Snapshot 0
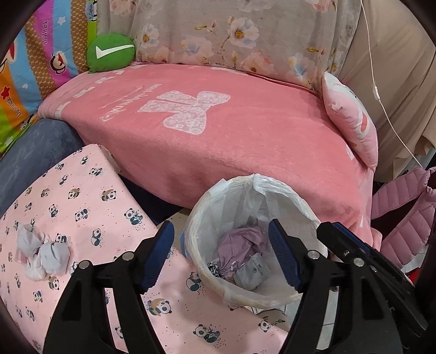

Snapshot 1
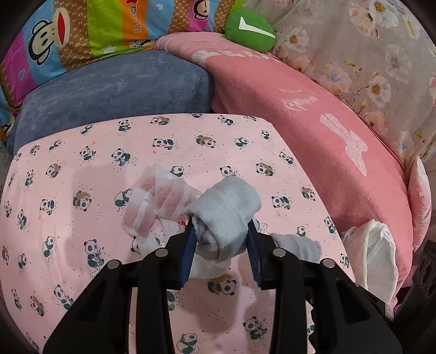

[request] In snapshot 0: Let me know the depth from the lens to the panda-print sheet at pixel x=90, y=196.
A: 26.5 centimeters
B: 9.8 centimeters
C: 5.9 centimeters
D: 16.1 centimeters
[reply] A
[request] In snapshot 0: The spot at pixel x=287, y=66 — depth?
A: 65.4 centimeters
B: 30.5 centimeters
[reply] A
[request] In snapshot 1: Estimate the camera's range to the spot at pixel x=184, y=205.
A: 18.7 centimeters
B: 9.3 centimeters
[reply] A
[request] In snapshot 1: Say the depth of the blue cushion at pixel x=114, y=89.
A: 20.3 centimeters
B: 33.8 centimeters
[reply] B
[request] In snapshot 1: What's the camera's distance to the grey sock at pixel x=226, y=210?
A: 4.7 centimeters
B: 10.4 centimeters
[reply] B
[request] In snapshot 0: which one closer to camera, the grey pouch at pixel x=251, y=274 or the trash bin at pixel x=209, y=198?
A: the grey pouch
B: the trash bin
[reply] B
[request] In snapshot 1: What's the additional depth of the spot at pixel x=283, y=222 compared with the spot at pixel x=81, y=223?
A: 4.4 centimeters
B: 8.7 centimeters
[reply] B
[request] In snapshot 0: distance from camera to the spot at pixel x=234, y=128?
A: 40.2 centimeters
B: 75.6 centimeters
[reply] A
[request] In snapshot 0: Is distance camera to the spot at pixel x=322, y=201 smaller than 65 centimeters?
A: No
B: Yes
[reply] B
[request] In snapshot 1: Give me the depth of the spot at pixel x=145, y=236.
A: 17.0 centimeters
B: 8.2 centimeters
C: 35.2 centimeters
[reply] A
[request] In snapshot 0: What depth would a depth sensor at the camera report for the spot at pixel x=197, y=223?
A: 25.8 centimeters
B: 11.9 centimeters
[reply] A
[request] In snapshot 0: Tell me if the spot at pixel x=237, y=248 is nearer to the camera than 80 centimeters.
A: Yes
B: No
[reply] A
